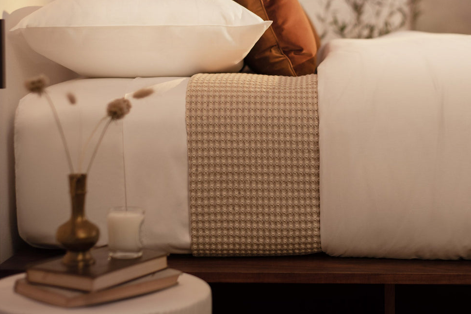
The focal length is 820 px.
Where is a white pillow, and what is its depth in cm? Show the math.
Position in the image: (144, 30)
Endpoints: (11, 30), (264, 30)
Apparent size = 264 - 11 = 253 px
Physical size ~ 44.7 cm
Distance = focal length * physical size / apparent size = 820 * 44.7 / 253 = 144.9 cm
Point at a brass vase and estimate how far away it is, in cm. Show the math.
Position in the image: (77, 227)
Endpoints: (77, 173), (78, 266)
Apparent size = sqrt((78 - 77)**2 + (266 - 173)**2) = 93 px
Physical size ~ 12.6 cm
Distance = focal length * physical size / apparent size = 820 * 12.6 / 93 = 111.1 cm
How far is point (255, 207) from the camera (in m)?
1.364
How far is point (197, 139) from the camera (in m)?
1.366
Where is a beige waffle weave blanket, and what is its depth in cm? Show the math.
Position in the image: (252, 164)
Endpoints: (247, 73), (258, 254)
Apparent size = sqrt((258 - 247)**2 + (254 - 73)**2) = 181 px
Physical size ~ 30.0 cm
Distance = focal length * physical size / apparent size = 820 * 30.0 / 181 = 135.9 cm
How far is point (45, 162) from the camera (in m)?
1.378
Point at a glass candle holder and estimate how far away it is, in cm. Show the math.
Position in the image: (125, 232)
Endpoints: (124, 258), (125, 206)
Apparent size = sqrt((125 - 124)**2 + (258 - 206)**2) = 52 px
Physical size ~ 7.1 cm
Distance = focal length * physical size / apparent size = 820 * 7.1 / 52 = 112.0 cm
